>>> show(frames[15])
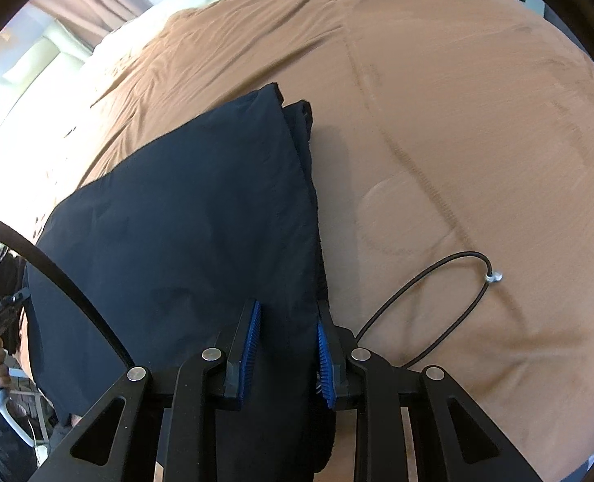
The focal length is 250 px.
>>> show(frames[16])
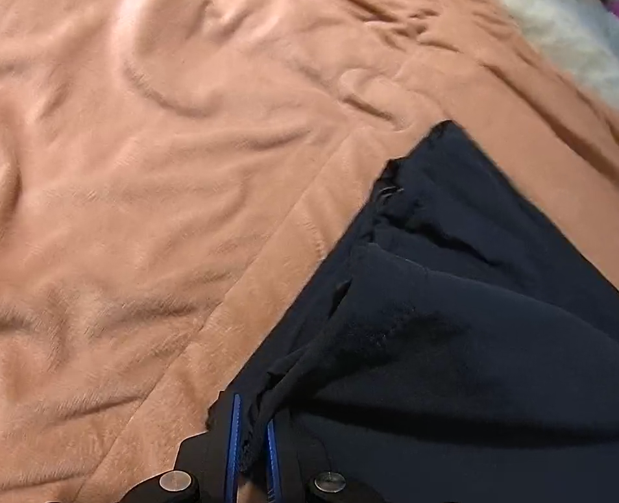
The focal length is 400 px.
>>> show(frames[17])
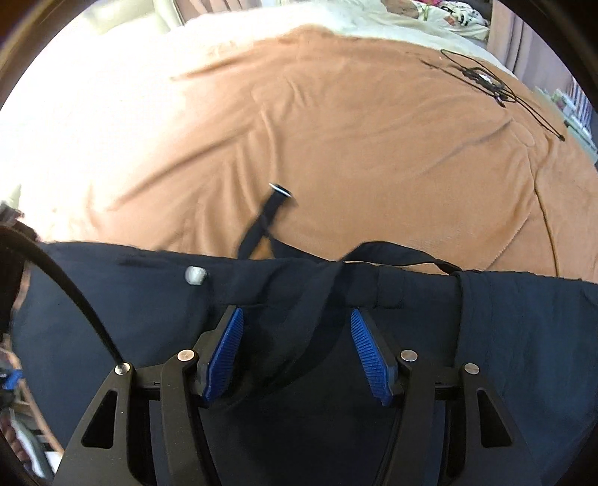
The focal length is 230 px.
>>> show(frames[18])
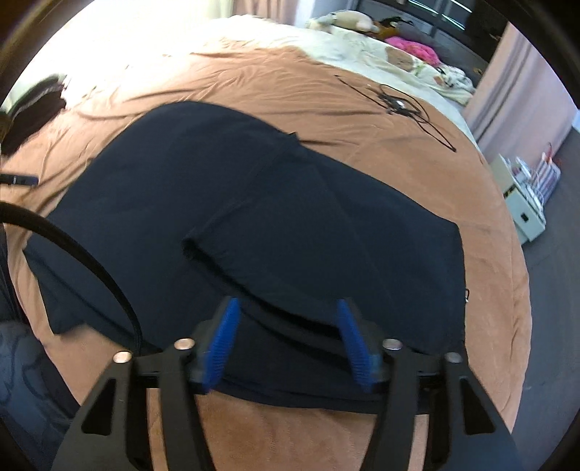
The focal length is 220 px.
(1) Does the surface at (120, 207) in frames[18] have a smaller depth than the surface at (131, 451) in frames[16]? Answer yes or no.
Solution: no
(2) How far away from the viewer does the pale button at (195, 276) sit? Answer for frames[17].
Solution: 0.14 m
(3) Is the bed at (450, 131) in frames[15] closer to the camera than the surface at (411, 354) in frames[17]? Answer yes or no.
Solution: no
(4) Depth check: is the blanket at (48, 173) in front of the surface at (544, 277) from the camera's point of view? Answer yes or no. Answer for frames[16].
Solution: yes
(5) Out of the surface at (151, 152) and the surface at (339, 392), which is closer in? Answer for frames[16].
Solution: the surface at (339, 392)
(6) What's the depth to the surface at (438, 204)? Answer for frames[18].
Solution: 0.27 m
